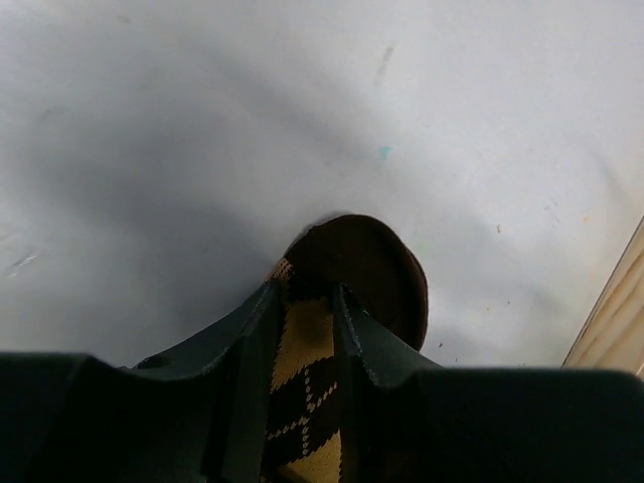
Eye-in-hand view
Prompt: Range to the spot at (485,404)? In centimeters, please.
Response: 3.2 centimeters.

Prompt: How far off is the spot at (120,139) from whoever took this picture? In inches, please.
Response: 4.3 inches.

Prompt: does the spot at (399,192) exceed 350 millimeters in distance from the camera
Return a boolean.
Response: False

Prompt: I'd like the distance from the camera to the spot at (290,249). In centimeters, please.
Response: 14.9 centimeters.

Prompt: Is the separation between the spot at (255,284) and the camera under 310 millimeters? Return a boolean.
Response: True

